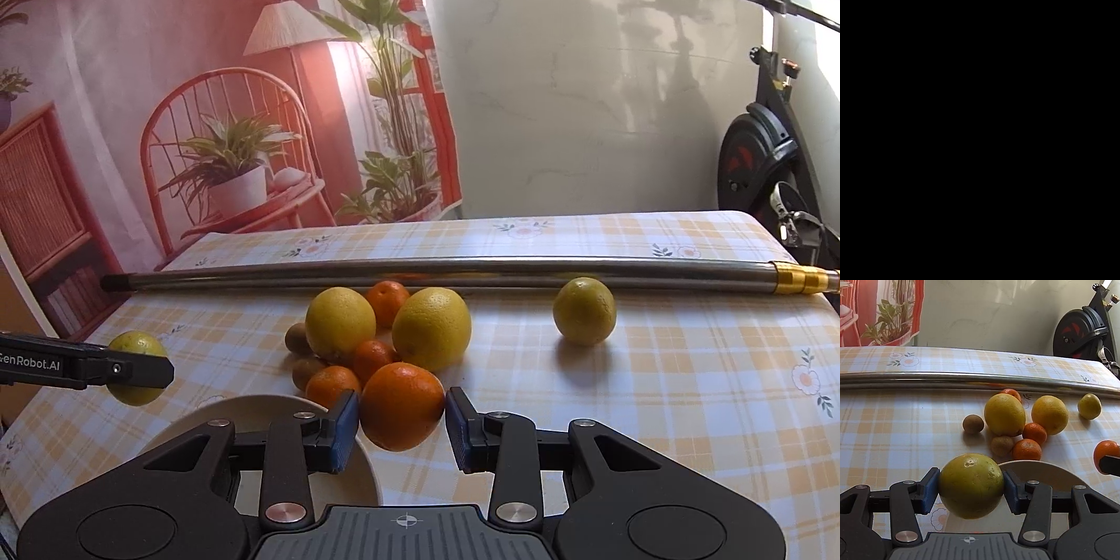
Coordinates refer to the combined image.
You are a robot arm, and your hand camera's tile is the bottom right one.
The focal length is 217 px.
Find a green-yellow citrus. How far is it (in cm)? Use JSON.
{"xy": [971, 485], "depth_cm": 12.1}
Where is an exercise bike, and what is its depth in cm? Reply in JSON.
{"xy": [1090, 333], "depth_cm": 100.9}
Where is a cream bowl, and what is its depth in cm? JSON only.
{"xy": [1044, 472], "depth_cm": 24.6}
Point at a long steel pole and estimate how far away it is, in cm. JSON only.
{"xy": [930, 380], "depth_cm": 33.8}
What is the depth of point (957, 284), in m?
1.135
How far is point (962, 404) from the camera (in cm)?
33.9
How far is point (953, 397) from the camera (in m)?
0.348
